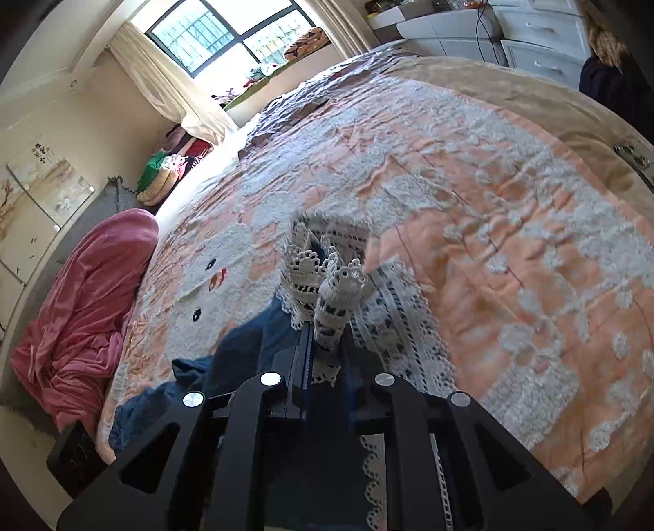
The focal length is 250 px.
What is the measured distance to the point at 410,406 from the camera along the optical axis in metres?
0.07

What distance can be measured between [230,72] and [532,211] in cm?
348.5

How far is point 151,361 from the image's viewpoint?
0.39 meters

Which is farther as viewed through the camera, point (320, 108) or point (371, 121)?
point (320, 108)

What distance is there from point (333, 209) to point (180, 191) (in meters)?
1.51

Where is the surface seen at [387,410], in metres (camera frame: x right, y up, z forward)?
(0.020, -0.045, 0.069)

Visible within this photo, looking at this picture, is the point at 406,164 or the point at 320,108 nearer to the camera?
the point at 406,164

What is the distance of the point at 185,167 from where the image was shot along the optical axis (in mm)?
1855

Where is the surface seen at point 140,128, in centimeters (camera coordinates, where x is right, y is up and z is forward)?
(-215.1, 163.9, 198.7)

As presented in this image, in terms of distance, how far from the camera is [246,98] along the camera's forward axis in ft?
7.29

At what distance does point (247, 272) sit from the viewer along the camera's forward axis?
0.34 metres

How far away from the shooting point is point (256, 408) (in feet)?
0.21

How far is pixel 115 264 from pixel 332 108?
93.7 centimetres

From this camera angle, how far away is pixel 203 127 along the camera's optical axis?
6.852 ft

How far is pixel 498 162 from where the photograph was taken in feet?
0.65

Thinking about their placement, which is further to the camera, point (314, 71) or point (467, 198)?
point (314, 71)

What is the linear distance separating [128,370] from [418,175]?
2.351ft

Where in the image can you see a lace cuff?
(335, 297)
